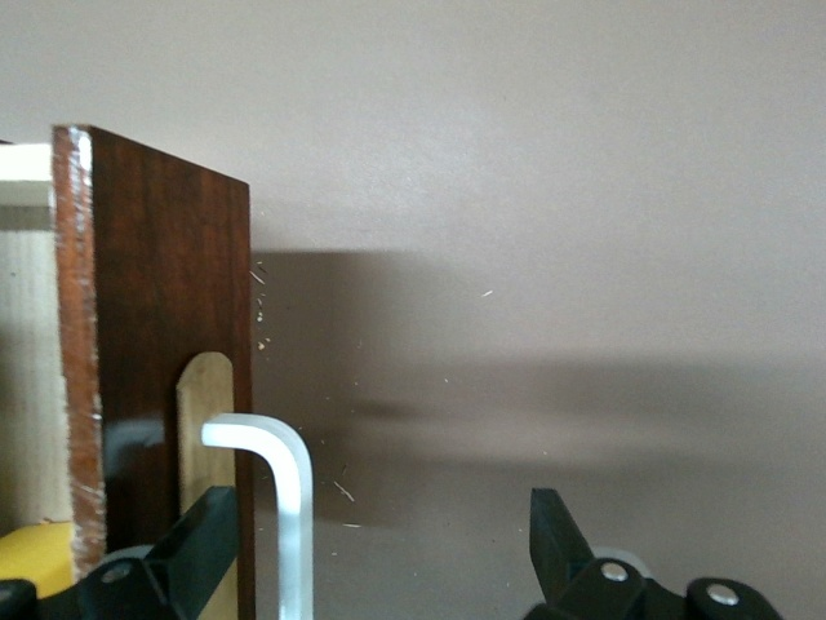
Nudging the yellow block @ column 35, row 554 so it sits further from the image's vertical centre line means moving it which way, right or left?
left
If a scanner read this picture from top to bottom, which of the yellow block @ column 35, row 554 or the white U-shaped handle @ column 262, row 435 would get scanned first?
the white U-shaped handle
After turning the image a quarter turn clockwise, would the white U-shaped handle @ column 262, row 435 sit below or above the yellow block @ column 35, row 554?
below
